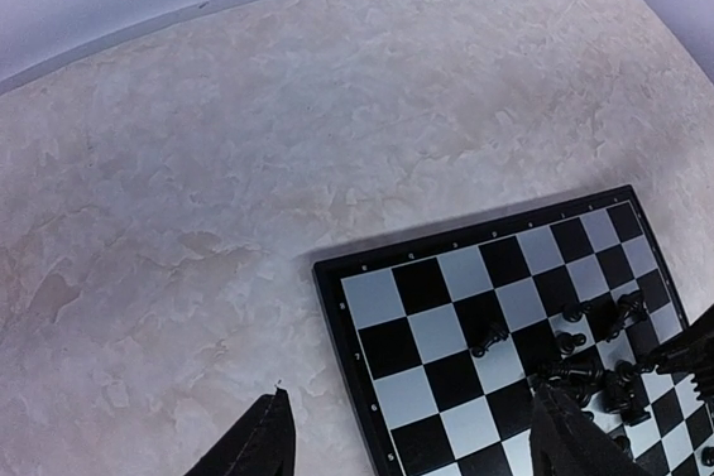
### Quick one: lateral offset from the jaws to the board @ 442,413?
right 22 mm

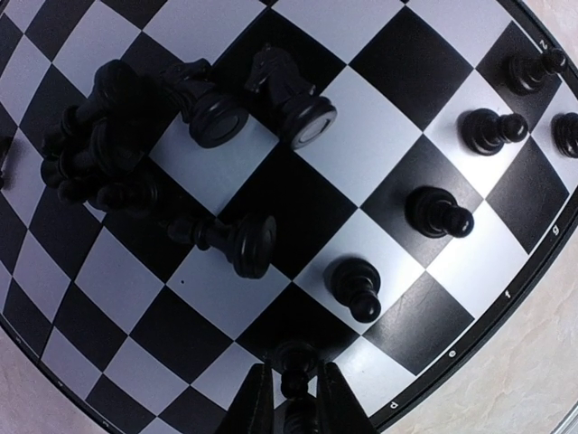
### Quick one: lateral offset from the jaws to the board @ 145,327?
left 56 mm

